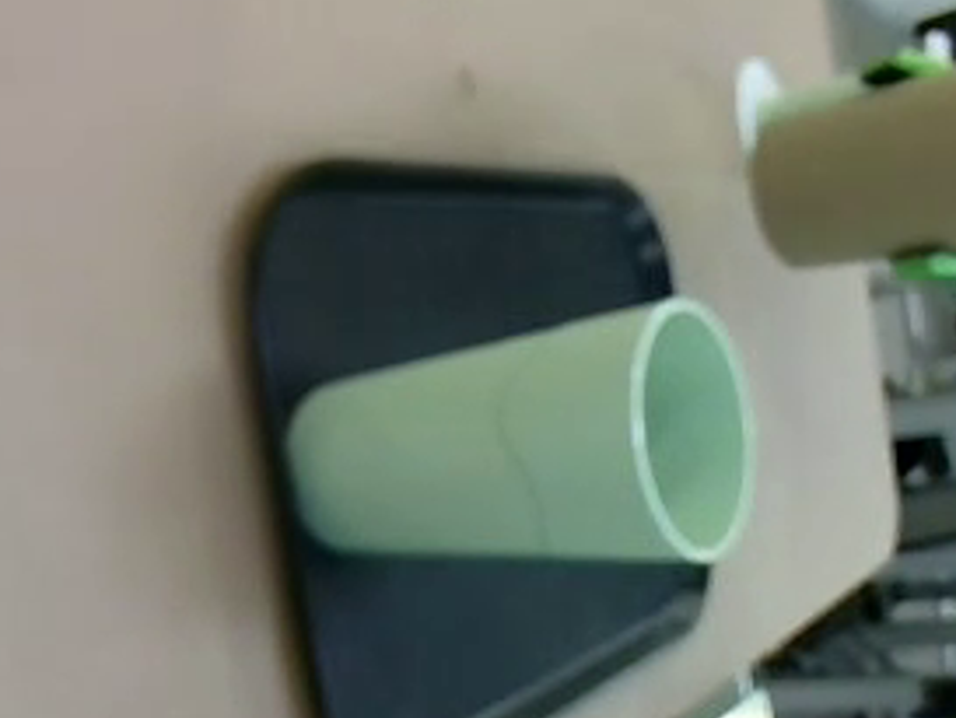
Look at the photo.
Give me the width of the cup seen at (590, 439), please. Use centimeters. 7.3 centimetres
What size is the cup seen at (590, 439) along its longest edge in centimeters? 17.2 centimetres
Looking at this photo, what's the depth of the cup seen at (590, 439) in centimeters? 39.0 centimetres
